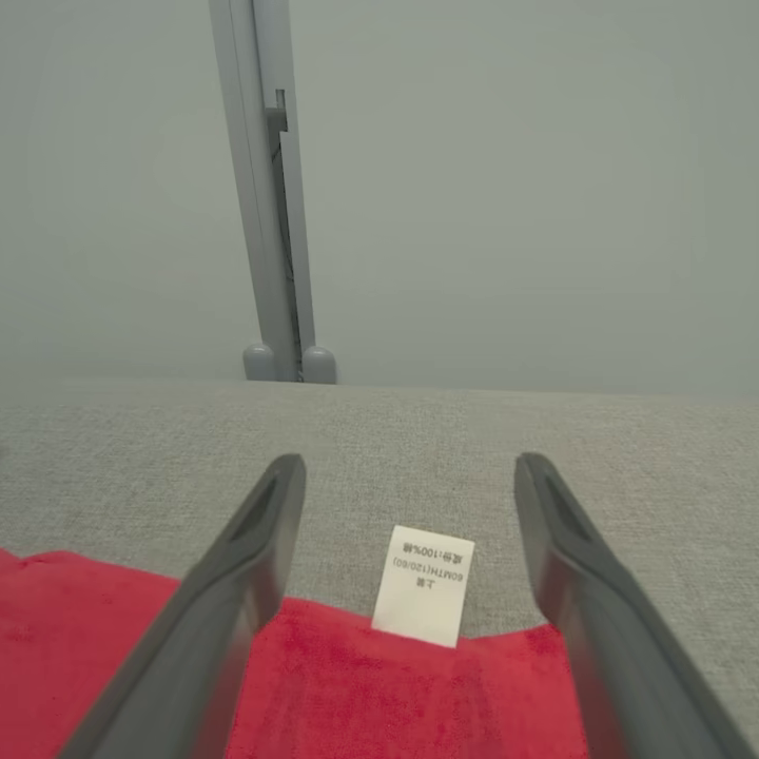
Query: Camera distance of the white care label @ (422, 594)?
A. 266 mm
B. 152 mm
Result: B. 152 mm
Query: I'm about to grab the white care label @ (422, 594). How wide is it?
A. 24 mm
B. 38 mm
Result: A. 24 mm
